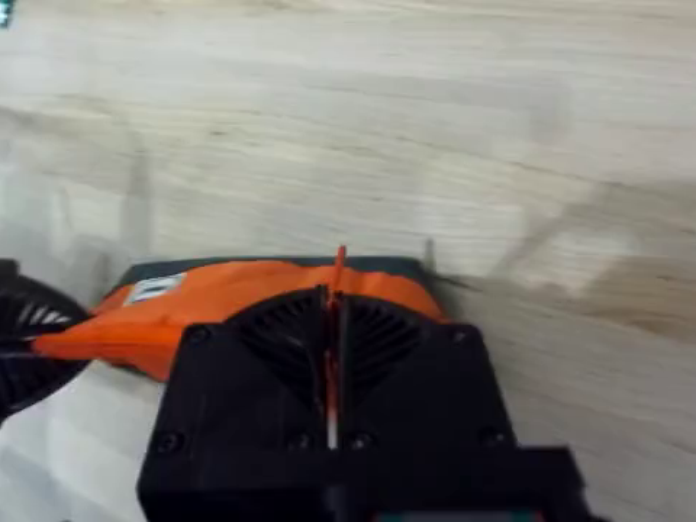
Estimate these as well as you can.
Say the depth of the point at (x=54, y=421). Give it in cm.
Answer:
41.0 cm
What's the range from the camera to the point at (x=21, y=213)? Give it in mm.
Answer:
429 mm
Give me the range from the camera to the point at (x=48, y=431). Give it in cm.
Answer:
41.2 cm
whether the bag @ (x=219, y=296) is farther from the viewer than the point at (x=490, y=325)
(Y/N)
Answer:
N
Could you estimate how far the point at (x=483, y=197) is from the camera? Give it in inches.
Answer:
11.0 in
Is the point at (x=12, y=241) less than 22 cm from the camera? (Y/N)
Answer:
N
